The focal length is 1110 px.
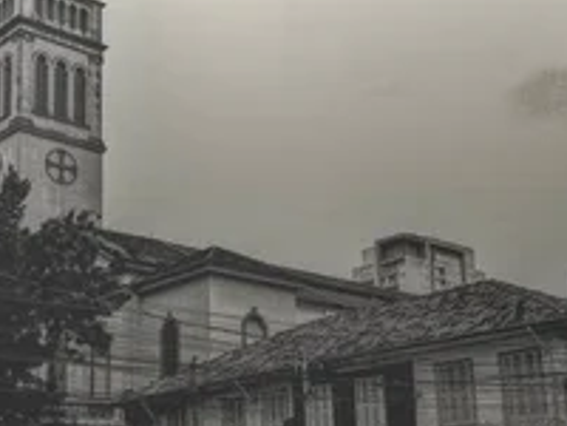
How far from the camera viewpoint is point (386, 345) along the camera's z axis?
3116 cm

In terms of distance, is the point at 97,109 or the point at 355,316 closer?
the point at 355,316

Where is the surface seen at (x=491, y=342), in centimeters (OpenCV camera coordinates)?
(532, 333, 2913)

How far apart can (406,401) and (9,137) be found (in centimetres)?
3586

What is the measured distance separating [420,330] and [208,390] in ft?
26.8

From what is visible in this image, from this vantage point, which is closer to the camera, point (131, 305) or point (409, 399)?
point (409, 399)

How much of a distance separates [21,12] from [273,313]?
25926mm

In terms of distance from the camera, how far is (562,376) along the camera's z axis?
2780 cm

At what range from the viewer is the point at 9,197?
31810 millimetres

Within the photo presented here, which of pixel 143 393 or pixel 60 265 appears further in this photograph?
pixel 143 393

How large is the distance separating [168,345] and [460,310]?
19.4m

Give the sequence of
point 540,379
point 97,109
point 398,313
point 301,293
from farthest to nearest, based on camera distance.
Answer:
point 97,109 → point 301,293 → point 398,313 → point 540,379

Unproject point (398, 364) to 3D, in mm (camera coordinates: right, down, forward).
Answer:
(3149, 4215, 31207)

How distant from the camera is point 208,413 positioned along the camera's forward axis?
120 feet

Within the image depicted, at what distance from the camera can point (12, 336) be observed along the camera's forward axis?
29.0 meters

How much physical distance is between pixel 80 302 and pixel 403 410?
9.43 meters

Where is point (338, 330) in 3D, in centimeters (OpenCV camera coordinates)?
(171, 374, 3552)

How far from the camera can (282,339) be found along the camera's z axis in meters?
37.9

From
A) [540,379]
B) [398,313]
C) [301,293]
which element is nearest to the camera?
[540,379]

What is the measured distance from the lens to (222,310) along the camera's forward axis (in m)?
46.4

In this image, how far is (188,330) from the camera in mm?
47768

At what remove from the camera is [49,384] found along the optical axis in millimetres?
30681

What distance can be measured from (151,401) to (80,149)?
27.1 metres
